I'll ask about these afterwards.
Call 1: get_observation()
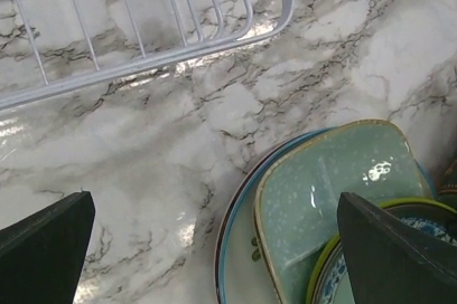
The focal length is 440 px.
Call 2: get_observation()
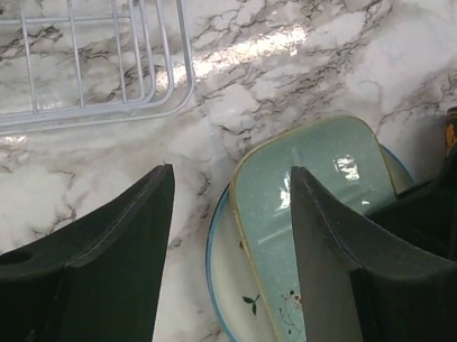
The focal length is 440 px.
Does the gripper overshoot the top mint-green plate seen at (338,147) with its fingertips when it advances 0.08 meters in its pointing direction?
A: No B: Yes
A
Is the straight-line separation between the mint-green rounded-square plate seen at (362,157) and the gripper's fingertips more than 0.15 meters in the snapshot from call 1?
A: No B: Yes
B
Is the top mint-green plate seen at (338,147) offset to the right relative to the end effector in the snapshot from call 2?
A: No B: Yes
B
